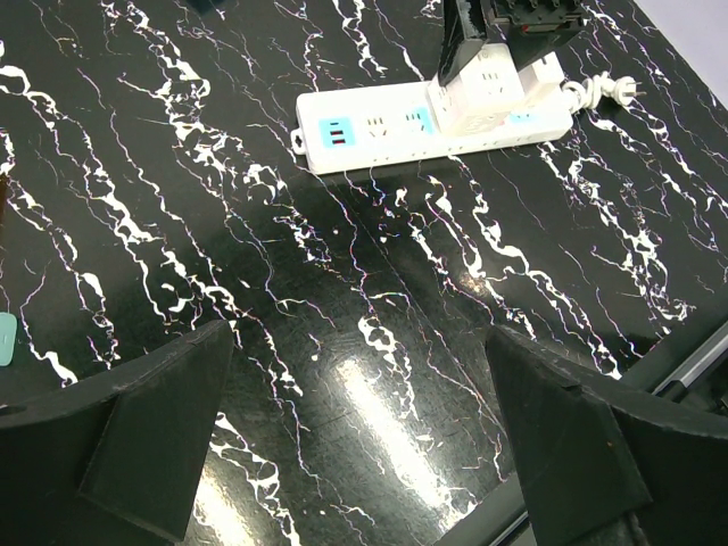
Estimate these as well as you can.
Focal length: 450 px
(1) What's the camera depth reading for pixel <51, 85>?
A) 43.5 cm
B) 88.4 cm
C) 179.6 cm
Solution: A)
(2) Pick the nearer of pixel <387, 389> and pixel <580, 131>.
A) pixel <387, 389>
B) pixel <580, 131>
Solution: A)
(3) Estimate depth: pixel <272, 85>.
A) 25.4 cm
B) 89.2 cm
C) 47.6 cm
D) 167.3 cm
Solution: C)
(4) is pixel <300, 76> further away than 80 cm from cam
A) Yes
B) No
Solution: B)
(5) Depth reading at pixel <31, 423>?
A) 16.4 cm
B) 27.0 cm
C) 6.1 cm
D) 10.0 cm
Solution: C)
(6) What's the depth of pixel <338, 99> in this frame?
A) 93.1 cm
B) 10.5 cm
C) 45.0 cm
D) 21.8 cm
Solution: C)
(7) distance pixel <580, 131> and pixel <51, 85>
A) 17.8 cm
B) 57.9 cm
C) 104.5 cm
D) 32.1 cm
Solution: B)
